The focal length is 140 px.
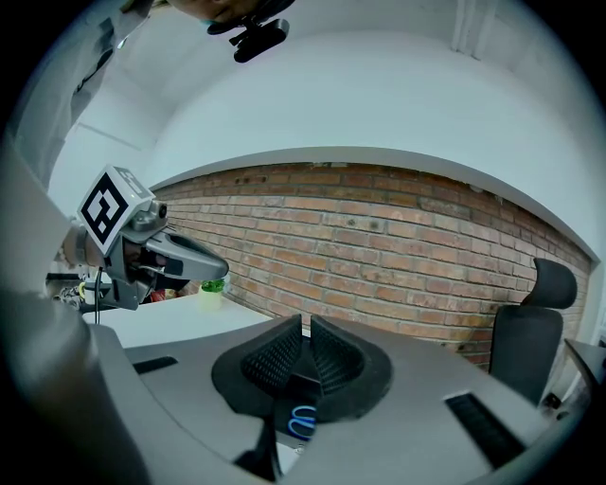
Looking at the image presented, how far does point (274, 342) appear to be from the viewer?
0.230 ft

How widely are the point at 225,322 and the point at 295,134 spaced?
30.33 inches

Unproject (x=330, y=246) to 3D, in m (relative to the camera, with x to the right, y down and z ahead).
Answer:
(0.097, 0.024, 0.552)

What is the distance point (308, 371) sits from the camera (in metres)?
0.243

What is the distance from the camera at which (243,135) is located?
1.853ft

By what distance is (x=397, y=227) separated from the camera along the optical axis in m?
0.481

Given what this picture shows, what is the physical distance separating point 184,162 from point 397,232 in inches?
53.46

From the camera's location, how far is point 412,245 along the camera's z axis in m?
0.457

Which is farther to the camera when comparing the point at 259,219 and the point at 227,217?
the point at 227,217

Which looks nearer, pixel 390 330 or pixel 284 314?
pixel 390 330

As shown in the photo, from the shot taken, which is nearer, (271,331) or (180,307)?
(271,331)

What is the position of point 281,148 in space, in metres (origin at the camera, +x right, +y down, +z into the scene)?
(-0.096, -0.365, 0.502)

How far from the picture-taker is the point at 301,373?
23.6 cm

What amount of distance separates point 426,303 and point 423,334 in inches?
5.13

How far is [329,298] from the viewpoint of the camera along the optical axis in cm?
53.2

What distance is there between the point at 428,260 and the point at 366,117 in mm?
566

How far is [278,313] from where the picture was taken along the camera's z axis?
0.595m
